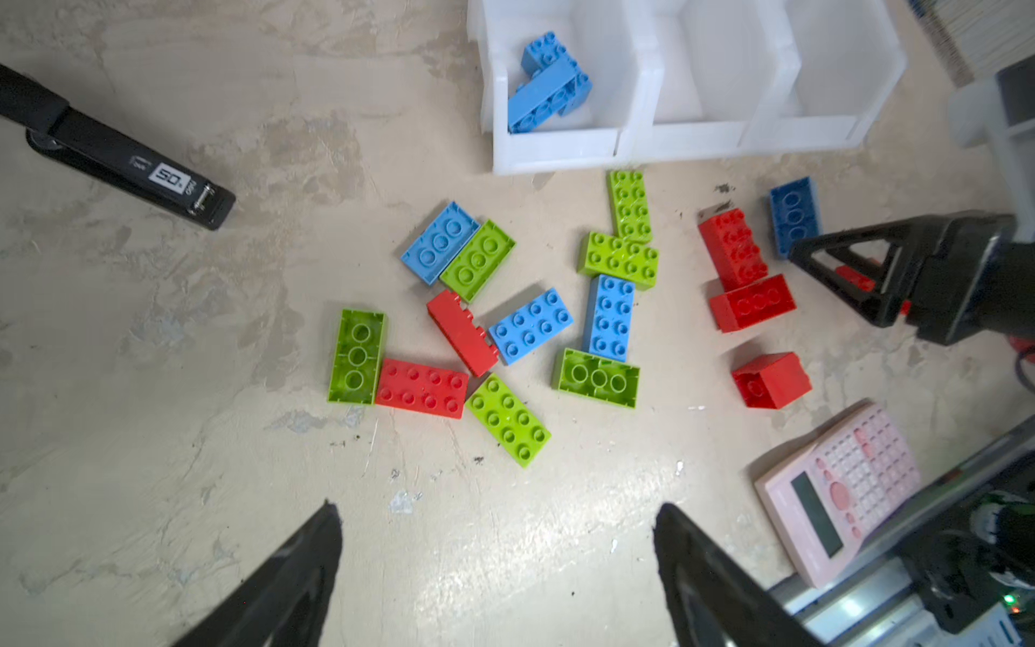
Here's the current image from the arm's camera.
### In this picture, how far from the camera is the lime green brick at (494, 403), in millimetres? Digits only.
273

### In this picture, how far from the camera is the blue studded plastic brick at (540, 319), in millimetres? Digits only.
289

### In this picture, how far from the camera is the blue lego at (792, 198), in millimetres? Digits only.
342

